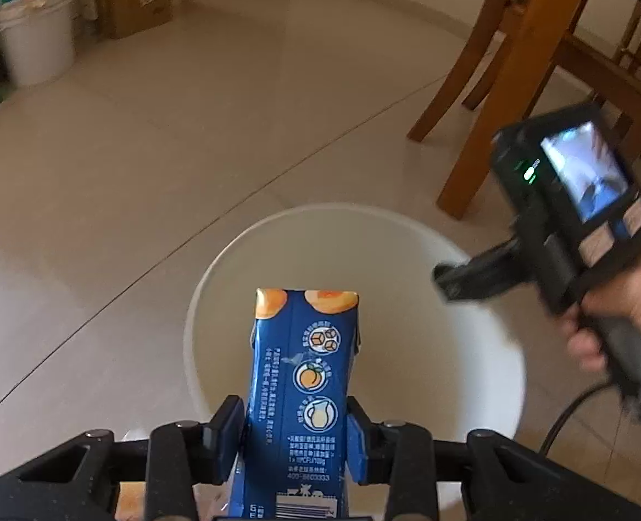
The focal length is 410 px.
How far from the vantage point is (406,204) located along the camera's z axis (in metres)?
0.758

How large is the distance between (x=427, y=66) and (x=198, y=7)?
0.905 meters

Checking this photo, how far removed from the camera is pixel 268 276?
1.085 ft

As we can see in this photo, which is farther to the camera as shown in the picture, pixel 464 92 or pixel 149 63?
pixel 464 92

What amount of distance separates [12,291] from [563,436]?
89.2 cm

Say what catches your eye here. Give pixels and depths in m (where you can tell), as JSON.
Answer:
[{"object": "cable", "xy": [560, 421]}, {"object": "white bucket", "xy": [433, 324], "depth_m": 0.365}, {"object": "blue drink carton", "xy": [305, 380], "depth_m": 0.122}]

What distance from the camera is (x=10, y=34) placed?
73.4cm

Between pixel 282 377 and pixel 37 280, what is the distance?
586 millimetres

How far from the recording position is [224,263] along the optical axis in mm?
281

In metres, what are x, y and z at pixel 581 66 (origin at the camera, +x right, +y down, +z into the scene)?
(0.481, -0.372, 0.577)

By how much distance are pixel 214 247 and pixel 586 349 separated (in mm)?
531

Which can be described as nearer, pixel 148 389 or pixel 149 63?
pixel 148 389

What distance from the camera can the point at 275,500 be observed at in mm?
107

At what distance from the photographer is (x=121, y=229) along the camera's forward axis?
1.999 ft

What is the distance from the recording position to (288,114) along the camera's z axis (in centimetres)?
88.9

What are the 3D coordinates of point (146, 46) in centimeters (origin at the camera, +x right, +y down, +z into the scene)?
(-52.0, -68.8, 106.9)

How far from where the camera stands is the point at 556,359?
0.598 meters

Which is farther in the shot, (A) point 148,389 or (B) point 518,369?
(A) point 148,389
